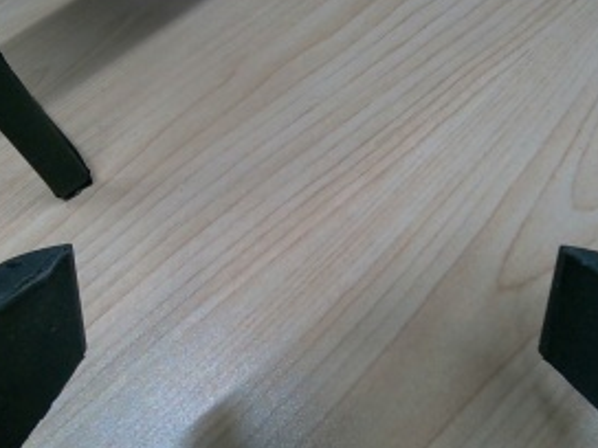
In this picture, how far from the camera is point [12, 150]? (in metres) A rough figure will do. 0.22
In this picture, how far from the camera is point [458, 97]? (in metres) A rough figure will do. 0.19
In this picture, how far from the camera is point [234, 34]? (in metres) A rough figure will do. 0.25
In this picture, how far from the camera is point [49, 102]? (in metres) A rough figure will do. 0.24
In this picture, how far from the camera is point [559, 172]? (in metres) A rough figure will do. 0.17
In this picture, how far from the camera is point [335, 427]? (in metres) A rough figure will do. 0.13
